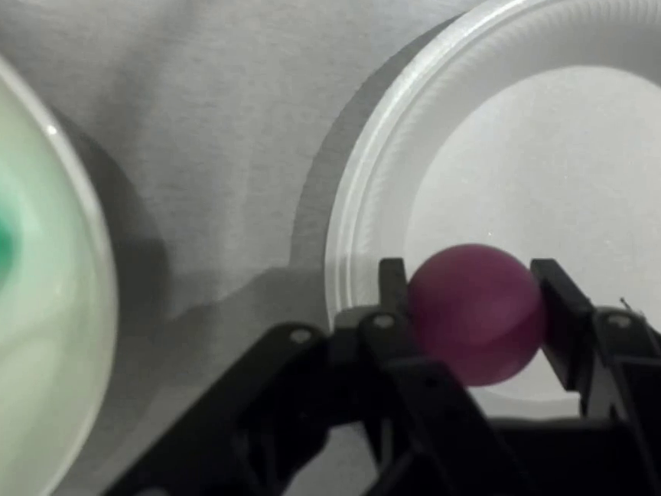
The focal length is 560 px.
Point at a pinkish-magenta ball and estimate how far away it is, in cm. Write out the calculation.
Position in the image: (474, 315)
Opposite edges: (422, 264), (532, 357)
Span in pixels = √((532 − 422)² + (357 − 264)²) = 144 px
Real span ≈ 3.7 cm
Depth = focal length × real span ÷ span in pixels = 560 × 3.7 ÷ 144 = 14.4 cm
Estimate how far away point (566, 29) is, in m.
0.215
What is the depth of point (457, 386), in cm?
9.6
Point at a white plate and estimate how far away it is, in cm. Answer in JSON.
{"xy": [581, 144], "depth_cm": 23.9}
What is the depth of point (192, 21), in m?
0.198
